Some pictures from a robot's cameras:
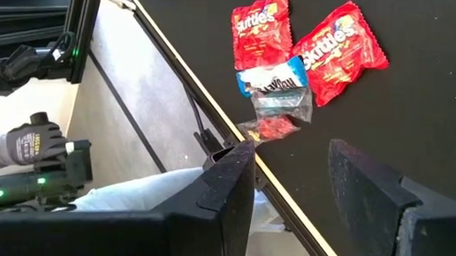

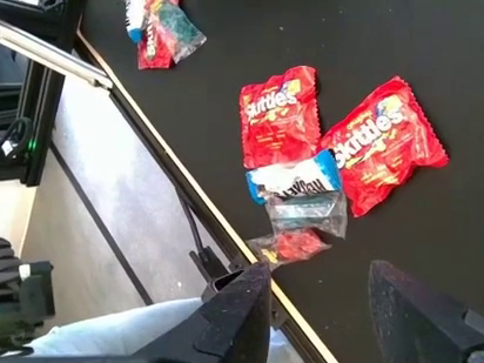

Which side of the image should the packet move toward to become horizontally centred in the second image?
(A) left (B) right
(A)
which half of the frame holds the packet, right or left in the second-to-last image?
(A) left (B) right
(B)
